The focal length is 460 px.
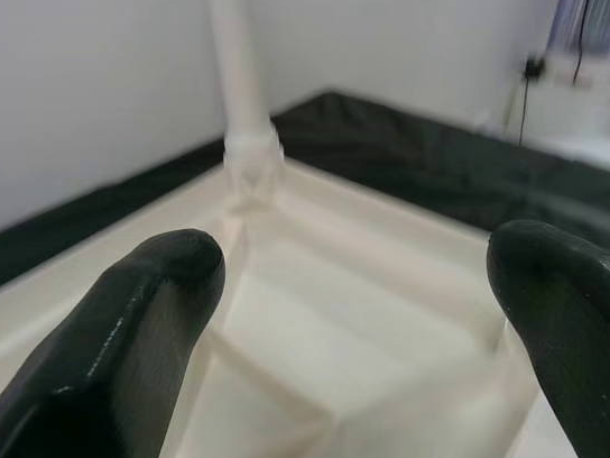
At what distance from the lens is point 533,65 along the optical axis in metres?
0.939

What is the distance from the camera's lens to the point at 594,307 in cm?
6.7

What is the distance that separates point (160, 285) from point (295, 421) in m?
0.191

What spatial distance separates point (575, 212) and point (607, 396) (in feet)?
1.156

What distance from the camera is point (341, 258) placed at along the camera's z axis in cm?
32.2

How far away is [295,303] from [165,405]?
219 millimetres

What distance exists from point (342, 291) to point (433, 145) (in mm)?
235

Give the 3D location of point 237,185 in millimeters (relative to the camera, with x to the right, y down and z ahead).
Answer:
(-54, -35, 365)

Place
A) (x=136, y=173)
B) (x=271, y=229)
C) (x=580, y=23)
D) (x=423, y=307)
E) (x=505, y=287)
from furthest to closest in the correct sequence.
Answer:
(x=580, y=23) → (x=136, y=173) → (x=271, y=229) → (x=423, y=307) → (x=505, y=287)

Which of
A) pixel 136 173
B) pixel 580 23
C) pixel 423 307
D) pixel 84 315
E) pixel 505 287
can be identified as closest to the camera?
pixel 84 315

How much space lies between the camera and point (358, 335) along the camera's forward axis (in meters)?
0.271

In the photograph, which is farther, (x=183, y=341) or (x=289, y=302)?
(x=289, y=302)

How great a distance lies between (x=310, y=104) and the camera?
57.3cm

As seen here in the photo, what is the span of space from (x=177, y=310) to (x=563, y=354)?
6.5cm

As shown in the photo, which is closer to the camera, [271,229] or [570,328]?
[570,328]

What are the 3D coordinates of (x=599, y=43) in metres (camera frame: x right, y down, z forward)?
(0.574, -0.361, 0.855)

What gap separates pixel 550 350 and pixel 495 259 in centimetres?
2.3

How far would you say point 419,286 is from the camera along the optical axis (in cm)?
29.4

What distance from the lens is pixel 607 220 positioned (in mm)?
358

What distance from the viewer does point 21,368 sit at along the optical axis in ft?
0.205

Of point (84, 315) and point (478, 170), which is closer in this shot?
point (84, 315)

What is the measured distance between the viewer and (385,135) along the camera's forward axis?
0.492 meters

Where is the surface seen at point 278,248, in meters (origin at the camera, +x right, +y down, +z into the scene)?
(-0.019, 0.013, 0.336)
